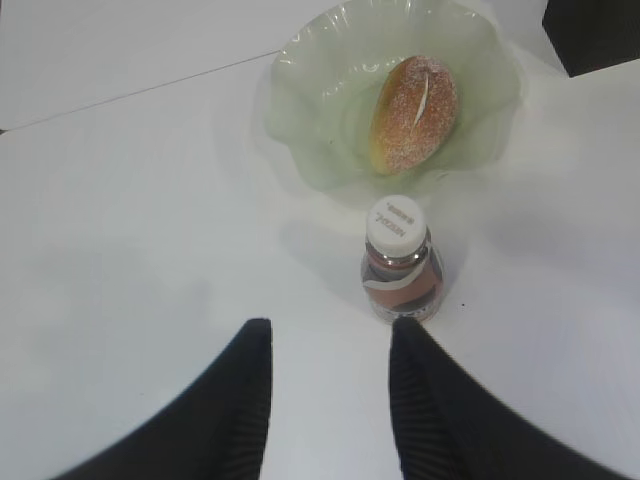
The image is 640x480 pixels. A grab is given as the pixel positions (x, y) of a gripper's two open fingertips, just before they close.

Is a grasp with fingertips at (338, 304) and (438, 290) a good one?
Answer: No

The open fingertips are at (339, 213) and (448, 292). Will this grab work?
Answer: Yes

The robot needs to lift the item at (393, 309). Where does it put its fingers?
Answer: [[350, 261], [449, 250]]

